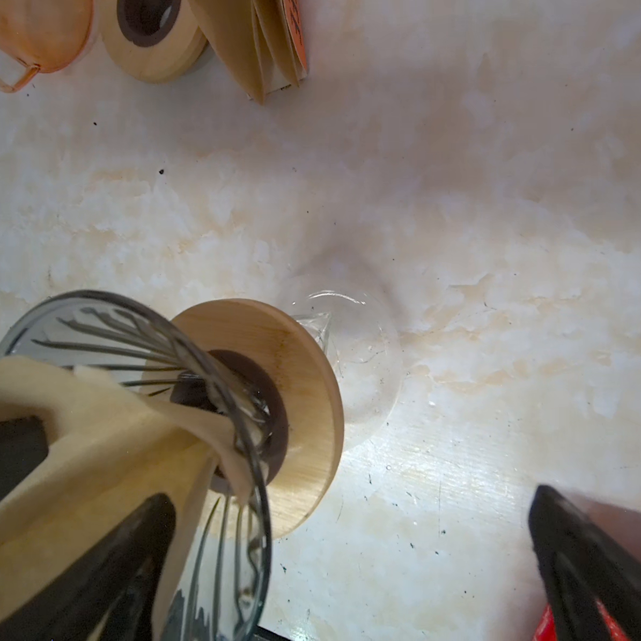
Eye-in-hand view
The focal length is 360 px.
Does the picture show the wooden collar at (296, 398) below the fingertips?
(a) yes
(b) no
b
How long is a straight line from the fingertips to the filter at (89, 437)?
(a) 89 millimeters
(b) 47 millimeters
a
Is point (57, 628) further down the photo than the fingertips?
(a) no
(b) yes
b
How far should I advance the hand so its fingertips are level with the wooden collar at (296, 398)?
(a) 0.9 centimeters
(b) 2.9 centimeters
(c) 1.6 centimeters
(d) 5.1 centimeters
d
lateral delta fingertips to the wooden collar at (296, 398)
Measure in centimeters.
2.0 centimeters left.
